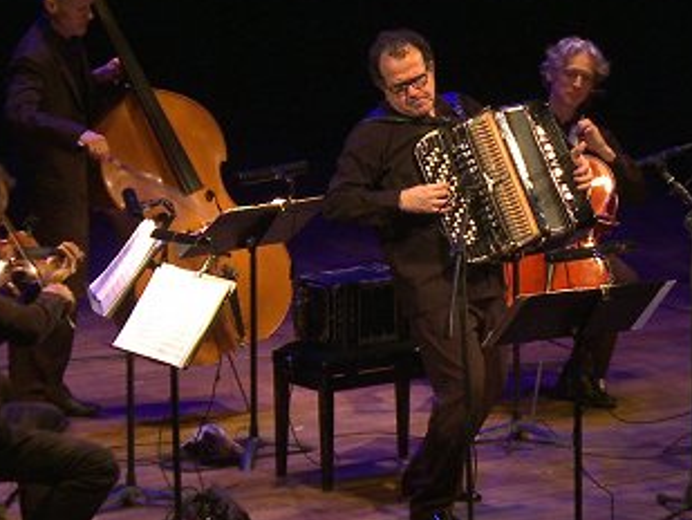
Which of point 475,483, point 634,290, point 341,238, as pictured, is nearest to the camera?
point 634,290

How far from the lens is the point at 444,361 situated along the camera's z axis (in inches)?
544

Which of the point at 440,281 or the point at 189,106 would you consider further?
the point at 189,106

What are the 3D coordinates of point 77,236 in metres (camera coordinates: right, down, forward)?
(-1.15, -0.10, 16.80)

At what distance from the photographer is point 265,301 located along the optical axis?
1696 cm

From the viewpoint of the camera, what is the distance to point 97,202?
670 inches

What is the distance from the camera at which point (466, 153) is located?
13591 mm

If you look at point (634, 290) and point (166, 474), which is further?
point (166, 474)

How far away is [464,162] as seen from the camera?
1359 cm

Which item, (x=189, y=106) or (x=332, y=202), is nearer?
(x=332, y=202)

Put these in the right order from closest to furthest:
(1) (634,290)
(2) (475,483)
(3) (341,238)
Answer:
(1) (634,290), (2) (475,483), (3) (341,238)

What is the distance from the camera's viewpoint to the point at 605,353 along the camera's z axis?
17.6m

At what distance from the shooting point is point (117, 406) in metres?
17.6

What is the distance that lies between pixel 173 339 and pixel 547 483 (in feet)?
9.89

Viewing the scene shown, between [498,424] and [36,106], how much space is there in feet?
7.98

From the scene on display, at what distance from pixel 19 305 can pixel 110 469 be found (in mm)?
586

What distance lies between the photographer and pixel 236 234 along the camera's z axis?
14595 mm

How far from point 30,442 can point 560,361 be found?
7336 mm

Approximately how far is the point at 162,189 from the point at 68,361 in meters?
1.62

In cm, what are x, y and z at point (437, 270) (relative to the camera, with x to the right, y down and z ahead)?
(32, 4, 1385)

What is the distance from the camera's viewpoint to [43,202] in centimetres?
1678

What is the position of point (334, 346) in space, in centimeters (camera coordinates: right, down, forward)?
(-4, 34, 1552)

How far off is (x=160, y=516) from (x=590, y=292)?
8.28ft
